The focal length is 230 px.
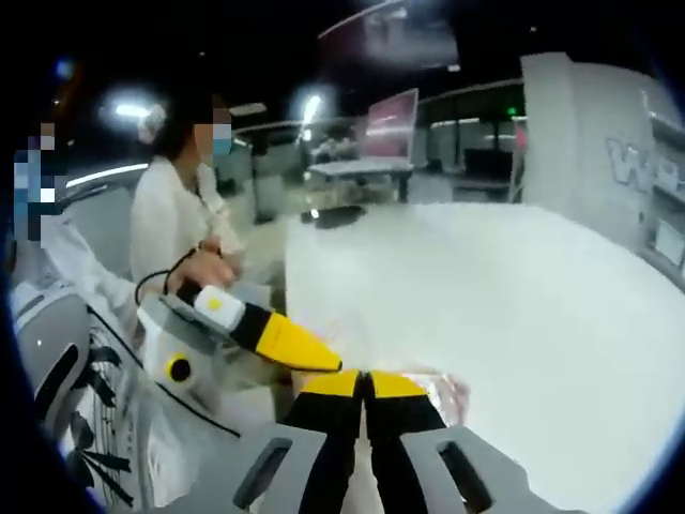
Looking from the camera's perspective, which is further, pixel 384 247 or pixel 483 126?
pixel 483 126

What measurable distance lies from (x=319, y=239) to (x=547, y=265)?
18.42 inches

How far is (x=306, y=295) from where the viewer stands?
0.280 m

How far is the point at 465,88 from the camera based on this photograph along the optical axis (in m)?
2.502

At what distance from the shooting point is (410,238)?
44.8 centimetres

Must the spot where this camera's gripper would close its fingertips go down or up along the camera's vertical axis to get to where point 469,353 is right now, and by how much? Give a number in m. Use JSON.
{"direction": "down", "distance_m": 0.026}

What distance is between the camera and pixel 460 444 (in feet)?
0.144

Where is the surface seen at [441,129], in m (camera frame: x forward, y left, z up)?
(3.288, -1.512, 2.446)

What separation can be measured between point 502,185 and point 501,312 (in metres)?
2.655

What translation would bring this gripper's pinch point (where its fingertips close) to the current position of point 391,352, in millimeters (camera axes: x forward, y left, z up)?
(66, -20, -23)

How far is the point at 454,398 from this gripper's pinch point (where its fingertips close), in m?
0.082

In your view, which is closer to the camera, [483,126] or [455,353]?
[455,353]

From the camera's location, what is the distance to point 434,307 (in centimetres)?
24.8

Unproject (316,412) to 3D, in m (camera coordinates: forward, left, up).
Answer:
(0.067, 0.014, -0.052)

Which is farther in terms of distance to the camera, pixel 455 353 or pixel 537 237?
pixel 537 237

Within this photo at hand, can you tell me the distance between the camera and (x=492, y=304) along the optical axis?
24.3 centimetres

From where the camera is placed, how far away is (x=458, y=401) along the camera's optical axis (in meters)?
0.140

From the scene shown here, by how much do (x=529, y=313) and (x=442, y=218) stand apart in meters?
0.401

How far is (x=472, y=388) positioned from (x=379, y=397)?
0.392 feet

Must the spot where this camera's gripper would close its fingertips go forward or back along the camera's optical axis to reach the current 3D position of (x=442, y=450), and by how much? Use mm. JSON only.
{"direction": "back", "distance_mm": 81}

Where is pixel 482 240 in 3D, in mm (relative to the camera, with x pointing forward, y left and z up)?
(434, -271, 57)

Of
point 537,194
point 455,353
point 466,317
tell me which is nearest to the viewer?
point 455,353

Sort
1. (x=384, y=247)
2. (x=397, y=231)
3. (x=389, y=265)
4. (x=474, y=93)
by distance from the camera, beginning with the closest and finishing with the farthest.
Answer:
(x=389, y=265)
(x=384, y=247)
(x=397, y=231)
(x=474, y=93)

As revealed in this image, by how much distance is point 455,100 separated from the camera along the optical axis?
2786 millimetres

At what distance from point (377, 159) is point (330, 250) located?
511 millimetres

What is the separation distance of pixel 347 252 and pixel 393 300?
15.8 cm

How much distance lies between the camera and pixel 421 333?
0.213 meters
